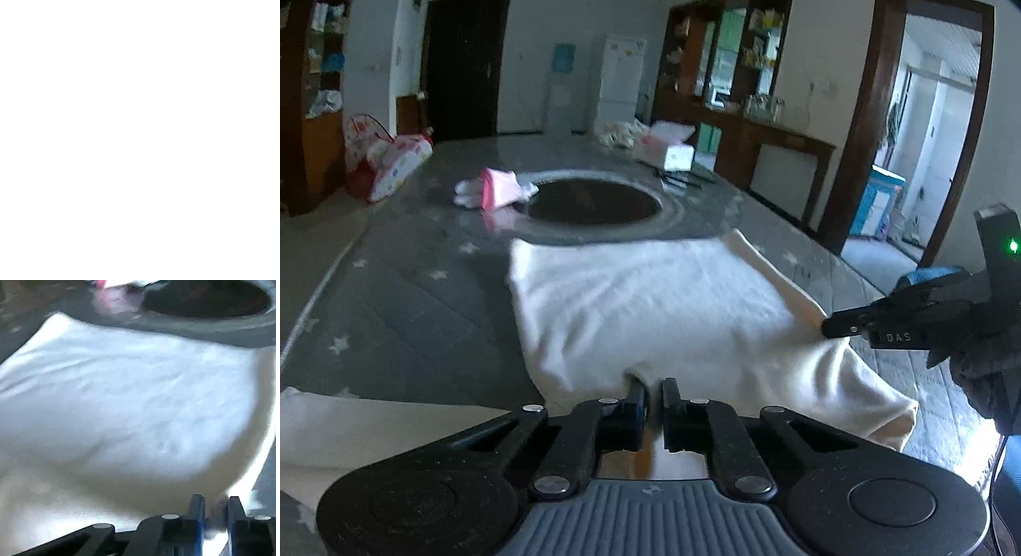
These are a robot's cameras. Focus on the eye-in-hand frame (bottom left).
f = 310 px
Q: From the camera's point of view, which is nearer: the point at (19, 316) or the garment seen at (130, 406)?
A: Going with the garment seen at (130, 406).
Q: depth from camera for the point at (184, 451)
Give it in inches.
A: Somewhere near 8.2 inches.
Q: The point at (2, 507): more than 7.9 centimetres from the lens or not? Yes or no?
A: yes
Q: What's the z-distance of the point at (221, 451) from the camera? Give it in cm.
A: Somewhere near 20.5 centimetres.
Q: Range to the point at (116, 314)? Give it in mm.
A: Depth: 410 millimetres.
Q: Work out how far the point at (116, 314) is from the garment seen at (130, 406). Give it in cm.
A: Just about 20.7 centimetres.
